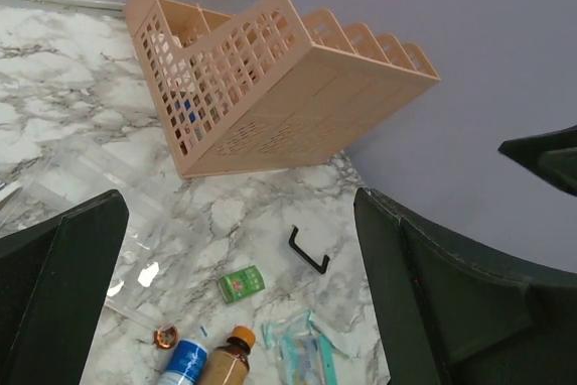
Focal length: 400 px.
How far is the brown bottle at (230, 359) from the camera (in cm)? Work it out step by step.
Actual span ≈ 4.2 cm
Edges: (213, 352), (249, 368)
Span in pixels = √((249 − 213)² + (368 − 352)²) = 39 px
Distance = focal length × actual span / span in pixels = 400 × 4.2 / 39 = 43.1 cm
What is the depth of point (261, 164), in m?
0.637
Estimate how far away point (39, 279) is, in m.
0.090
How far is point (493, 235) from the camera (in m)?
0.744
